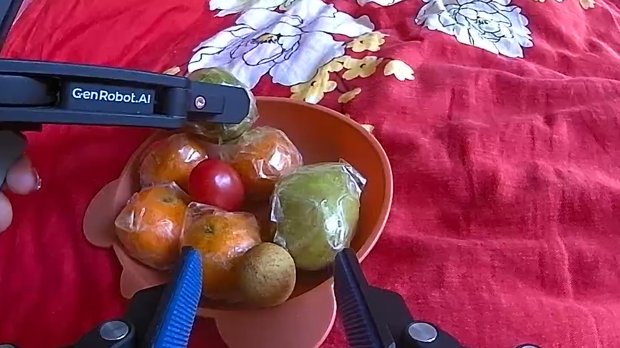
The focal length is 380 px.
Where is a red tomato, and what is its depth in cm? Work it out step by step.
Position in the image: (217, 183)
Edge pixels: (190, 175), (244, 191)
Span in the image = √((244 − 190)² + (191 − 175)²) = 56 px
Actual span ≈ 2.7 cm
Depth = focal length × actual span ÷ span in the image = 380 × 2.7 ÷ 56 = 18.3 cm
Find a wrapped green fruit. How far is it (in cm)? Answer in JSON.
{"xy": [317, 215], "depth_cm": 14.7}
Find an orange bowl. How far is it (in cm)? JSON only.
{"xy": [373, 153], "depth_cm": 17.7}
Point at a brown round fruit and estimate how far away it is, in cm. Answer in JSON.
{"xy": [267, 274], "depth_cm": 13.5}
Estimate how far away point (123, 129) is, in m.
0.265
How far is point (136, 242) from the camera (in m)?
0.169
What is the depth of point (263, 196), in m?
0.183
